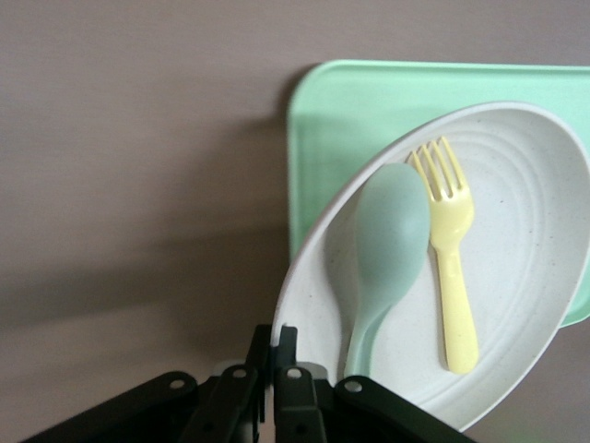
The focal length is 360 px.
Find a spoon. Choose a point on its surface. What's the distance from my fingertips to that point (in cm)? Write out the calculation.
Where the fingertips would meet: at (275, 360), depth ≈ 16.4 cm
Spoon: at (392, 228), depth ≈ 14.6 cm
Ahead = object depth − fingertip depth = 14.6 − 16.4 = -1.8 cm
Right of the fingertips ≈ 4.9 cm
Down from the fingertips ≈ -6.1 cm
Distance = √(ahead² + right² + down²) = √((-1.8)² + 4.9² + (-6.1)²) = 8.0 cm
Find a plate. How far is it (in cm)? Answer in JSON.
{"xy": [523, 159], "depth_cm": 17.2}
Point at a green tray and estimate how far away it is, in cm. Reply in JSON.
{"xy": [351, 106], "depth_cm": 23.1}
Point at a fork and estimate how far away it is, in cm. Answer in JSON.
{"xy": [445, 182], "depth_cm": 15.9}
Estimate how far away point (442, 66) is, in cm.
24.2
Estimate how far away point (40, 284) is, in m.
0.199
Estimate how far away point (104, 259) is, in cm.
20.7
